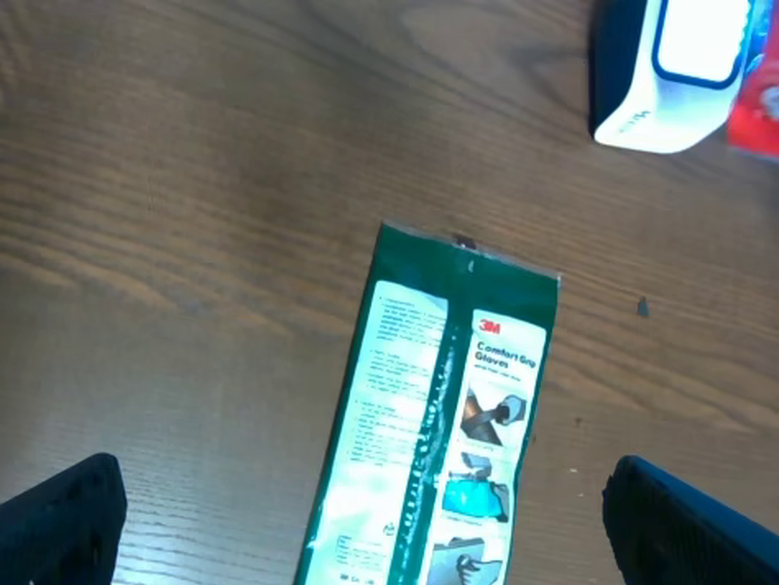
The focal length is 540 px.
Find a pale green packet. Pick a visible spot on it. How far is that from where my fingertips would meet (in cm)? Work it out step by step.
Where the fingertips would meet: pixel (355, 485), depth ≈ 9.5 cm
Pale green packet: pixel (410, 531), depth ≈ 33.8 cm
Forward = object depth − fingertip depth = 33.8 − 9.5 = 24.3 cm
Right of the fingertips ≈ 3.2 cm
Down from the fingertips ≈ 11.5 cm
Distance = √(forward² + right² + down²) = √(24.3² + 3.2² + 11.5²) = 27.1 cm
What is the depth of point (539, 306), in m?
0.392
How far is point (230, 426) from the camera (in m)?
0.336
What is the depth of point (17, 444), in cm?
30.8
